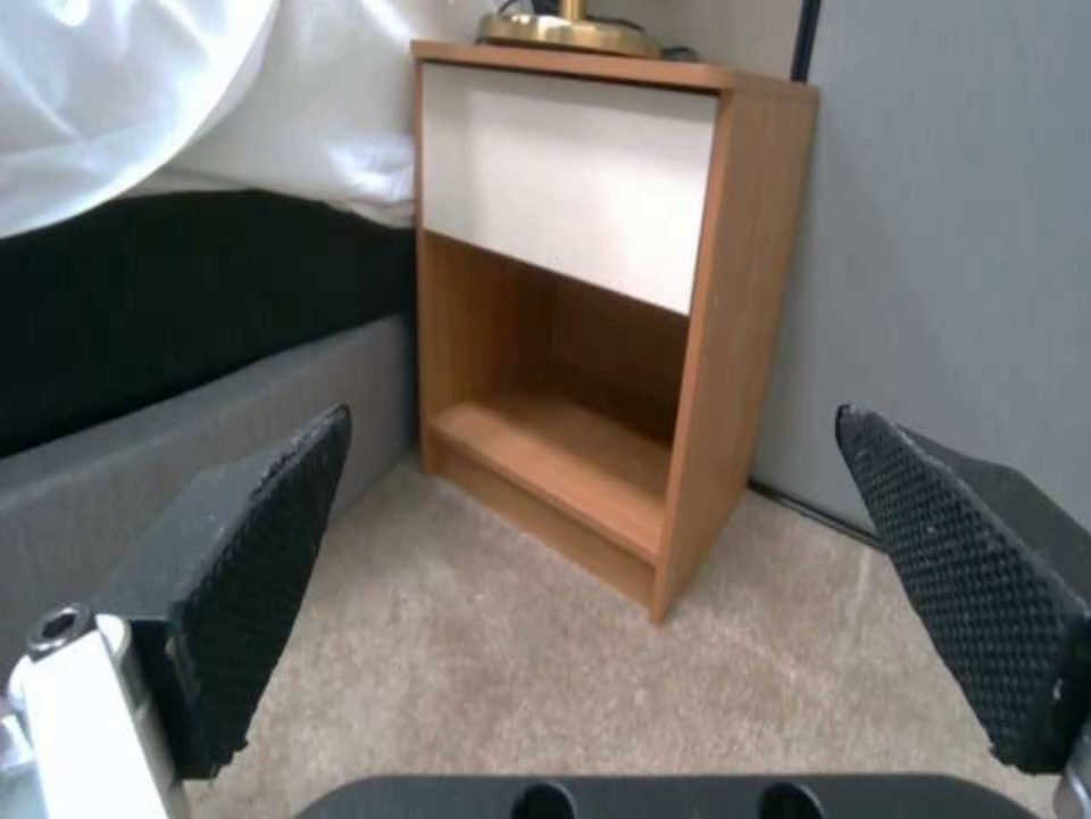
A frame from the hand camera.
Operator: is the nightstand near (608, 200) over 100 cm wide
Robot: Nope.
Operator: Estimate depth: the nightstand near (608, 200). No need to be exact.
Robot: 54 cm.
